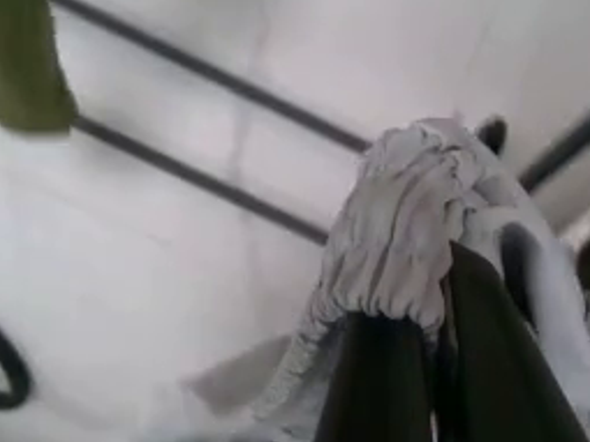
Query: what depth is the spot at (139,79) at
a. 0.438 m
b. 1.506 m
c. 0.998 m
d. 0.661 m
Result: c
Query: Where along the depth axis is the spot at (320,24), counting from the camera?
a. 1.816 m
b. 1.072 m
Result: b
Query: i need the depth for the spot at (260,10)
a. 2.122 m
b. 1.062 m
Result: b
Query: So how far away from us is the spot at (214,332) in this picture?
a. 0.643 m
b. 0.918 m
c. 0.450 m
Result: b
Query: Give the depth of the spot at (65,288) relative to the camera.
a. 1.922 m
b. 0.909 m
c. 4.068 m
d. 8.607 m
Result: b
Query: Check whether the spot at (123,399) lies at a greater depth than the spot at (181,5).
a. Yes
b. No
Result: b
